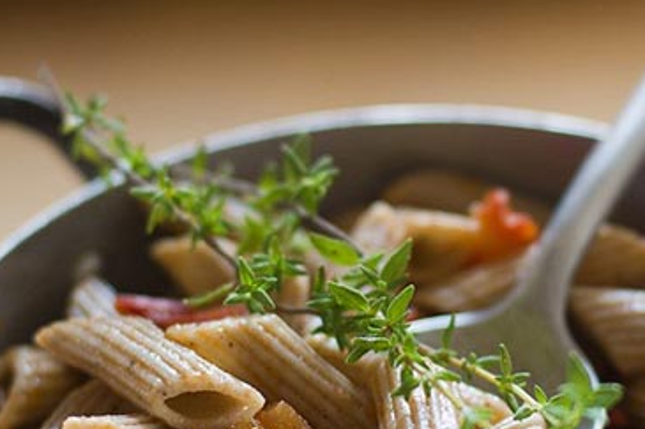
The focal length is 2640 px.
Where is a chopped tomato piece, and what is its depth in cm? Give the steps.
Location: (174, 309)
Edges: (115, 306), (244, 315)
Size in the image = √((244 − 115)² + (315 − 306)²) = 129 px
Real size ≈ 2.4 cm
Distance = focal length × real size / size in the image = 2640 × 2.4 / 129 = 49.1 cm
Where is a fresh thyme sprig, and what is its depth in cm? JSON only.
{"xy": [341, 293], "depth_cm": 44.6}
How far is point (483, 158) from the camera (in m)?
0.538
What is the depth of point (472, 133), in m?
0.534
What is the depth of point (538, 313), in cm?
50.1
